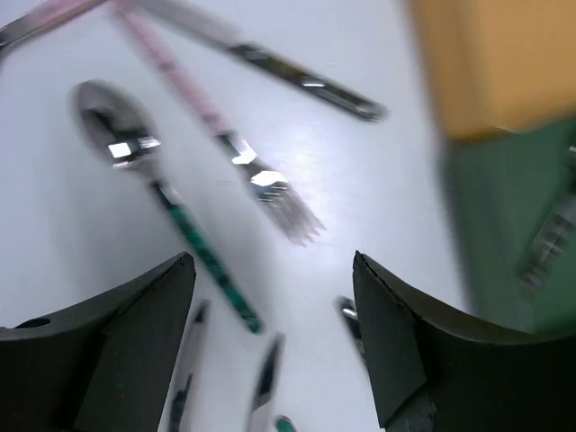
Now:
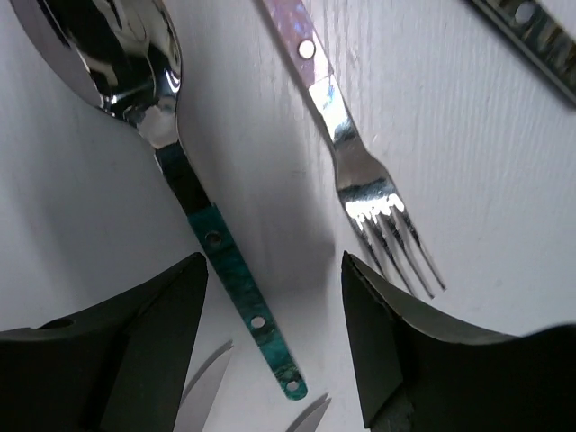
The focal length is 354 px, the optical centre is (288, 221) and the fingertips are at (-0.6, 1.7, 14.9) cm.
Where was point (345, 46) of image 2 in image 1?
[232, 112]
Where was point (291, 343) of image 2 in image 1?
[246, 291]
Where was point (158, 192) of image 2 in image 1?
[152, 204]
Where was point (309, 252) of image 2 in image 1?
[244, 232]
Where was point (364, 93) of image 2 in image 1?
[249, 134]
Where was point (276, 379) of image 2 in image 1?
[241, 316]
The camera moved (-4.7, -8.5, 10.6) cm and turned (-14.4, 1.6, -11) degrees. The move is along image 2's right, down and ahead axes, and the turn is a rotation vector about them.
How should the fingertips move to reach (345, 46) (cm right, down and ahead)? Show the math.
Match in image 1: (232, 112)
Lens distortion: small
Without the rotation = (232, 112) rotated by (14.4, -1.6, 11) degrees = (248, -8)
Disparity in x = 248 − 345 = -97 px
Pixels from centre = 248 − 288 = -40 px
Depth = (focal length × move right − pixels from centre × move ahead) ÷ disparity = (354 × (-4.7) − (-40) × 10.6) ÷ (-97) = (-1663.8 − (-424)) ÷ (-97) = -1239.8 ÷ (-97) = 12.8 cm
Right of the camera = (x − centre x) × depth ÷ focal length = (345 − 288) × 12.8 ÷ 354 = 2.1 cm
Down from the camera = (y − centre y) × depth ÷ focal length = (46 − 221) × 12.8 ÷ 354 = -6.3 cm
Offset = (right, down, depth) − fingertips = (2.1, -6.3, 12.8) − (-0.6, 1.7, 14.9) = (2.7, -8.0, -2.1) cm
Between the fingers? no
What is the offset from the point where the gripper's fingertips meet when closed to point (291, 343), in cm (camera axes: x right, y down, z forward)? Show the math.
Match in image 1: (246, 291)
Lens distortion: small
Without the rotation = (246, 291) rotated by (14.4, -1.6, 11) degrees = (233, 192)
Disparity in y = 192 − 343 = -151 px
Pixels from centre = 192 − 221 = -29 px
Depth = (focal length × move down − pixels from centre × move ahead) ÷ disparity = (354 × (-8.5) − (-29) × 10.6) ÷ (-151) = (-3009 − (-307.4)) ÷ (-151) = -2701.6 ÷ (-151) = 17.9 cm
Right of the camera = (x − centre x) × depth ÷ focal length = (291 − 288) × 17.9 ÷ 354 = 0.2 cm
Down from the camera = (y − centre y) × depth ÷ focal length = (343 − 221) × 17.9 ÷ 354 = 6.2 cm
Offset = (right, down, depth) − fingertips = (0.2, 6.2, 17.9) − (-0.6, 1.7, 14.9) = (0.8, 4.5, 3.0) cm
Between the fingers? no
